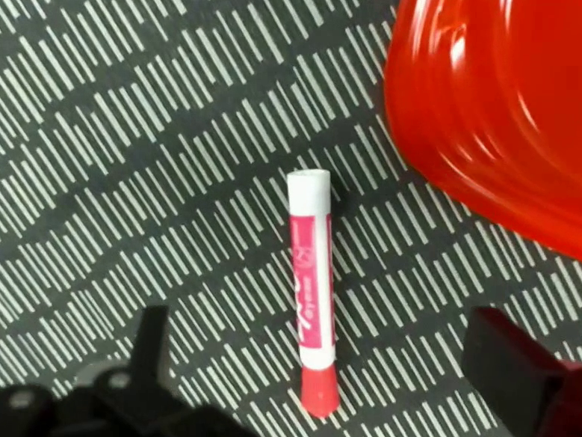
the pink-and-white marker at (308, 182) - width: 1.6 cm.
